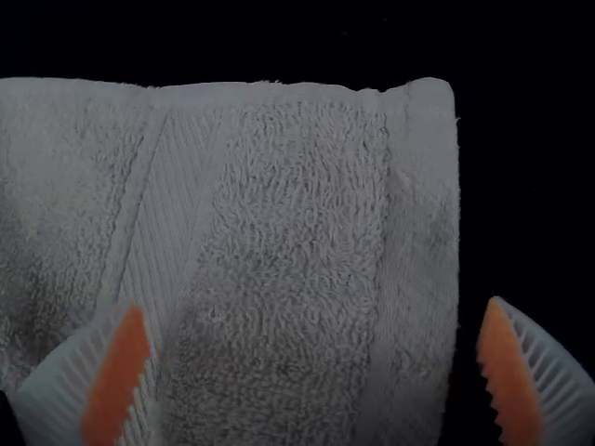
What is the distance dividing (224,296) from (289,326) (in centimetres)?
1.7

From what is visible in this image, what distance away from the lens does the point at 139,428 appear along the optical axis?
0.113 m

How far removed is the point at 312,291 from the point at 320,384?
22mm

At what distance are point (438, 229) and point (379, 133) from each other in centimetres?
3.0

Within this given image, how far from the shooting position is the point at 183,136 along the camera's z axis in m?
0.136

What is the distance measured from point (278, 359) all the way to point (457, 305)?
0.043m

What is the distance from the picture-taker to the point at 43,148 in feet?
0.454

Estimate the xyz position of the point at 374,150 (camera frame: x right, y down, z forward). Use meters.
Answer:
(0.018, -0.021, 0.129)

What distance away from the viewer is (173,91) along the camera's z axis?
0.467 feet

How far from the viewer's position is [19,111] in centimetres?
14.2

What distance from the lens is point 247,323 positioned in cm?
11.9

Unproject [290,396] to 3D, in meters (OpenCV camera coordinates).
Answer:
(-0.003, 0.037, 0.112)

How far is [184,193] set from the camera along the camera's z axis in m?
0.131

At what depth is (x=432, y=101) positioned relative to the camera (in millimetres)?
129

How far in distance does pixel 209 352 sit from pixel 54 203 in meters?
0.064

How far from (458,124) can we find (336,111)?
3.3 cm

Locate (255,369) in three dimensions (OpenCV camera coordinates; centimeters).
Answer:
(-1.1, 3.2, 11.5)

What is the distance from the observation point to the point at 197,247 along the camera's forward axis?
0.414 ft
